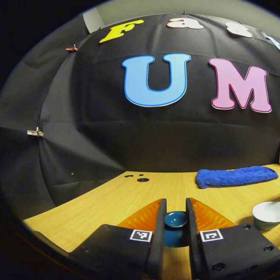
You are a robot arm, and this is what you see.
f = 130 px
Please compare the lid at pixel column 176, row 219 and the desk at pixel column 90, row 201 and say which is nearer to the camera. The lid is closest.
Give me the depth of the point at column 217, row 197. The camera is 26.6 cm from the point at column 217, row 197.
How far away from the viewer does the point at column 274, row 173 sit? The camera is 23.5 cm from the point at column 274, row 173.
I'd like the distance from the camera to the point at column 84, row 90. It's about 59.7 cm away.
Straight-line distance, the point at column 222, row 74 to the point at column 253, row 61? It comes to 28.3 cm.
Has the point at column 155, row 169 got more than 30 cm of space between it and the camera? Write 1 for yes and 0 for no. 1
